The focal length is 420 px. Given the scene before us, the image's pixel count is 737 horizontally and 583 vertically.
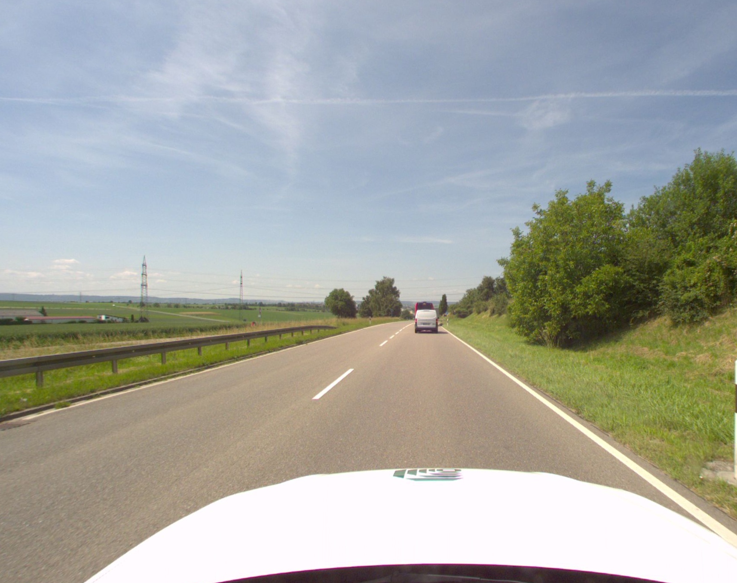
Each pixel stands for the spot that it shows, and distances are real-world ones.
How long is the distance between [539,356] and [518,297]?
6.62 metres

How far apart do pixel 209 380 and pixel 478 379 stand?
20.9 ft

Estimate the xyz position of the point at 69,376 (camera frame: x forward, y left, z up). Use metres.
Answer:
(11.05, 7.10, -2.06)

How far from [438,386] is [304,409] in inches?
116

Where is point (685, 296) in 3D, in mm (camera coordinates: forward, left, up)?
(12255, -10260, -135)

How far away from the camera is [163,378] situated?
420 inches

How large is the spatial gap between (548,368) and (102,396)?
9298 millimetres

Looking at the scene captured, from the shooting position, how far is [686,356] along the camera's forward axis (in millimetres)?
10322

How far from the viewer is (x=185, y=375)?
11275 mm

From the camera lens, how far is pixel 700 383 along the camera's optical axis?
7920 millimetres

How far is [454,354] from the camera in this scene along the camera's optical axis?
49.7 feet

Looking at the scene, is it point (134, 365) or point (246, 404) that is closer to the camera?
point (246, 404)

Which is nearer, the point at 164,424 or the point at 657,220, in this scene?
the point at 164,424

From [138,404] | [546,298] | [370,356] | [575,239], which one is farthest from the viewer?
[575,239]

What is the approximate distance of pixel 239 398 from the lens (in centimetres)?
792

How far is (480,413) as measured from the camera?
6076mm

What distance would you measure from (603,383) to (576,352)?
1006 centimetres

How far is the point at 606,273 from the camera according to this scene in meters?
15.8

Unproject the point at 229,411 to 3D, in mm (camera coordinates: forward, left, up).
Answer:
(7076, 2213, -1938)

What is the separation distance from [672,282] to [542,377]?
8206mm

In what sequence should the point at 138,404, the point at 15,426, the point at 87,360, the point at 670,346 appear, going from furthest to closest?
1. the point at 670,346
2. the point at 87,360
3. the point at 138,404
4. the point at 15,426

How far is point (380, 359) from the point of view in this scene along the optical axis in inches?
550

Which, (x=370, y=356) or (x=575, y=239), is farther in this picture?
(x=575, y=239)
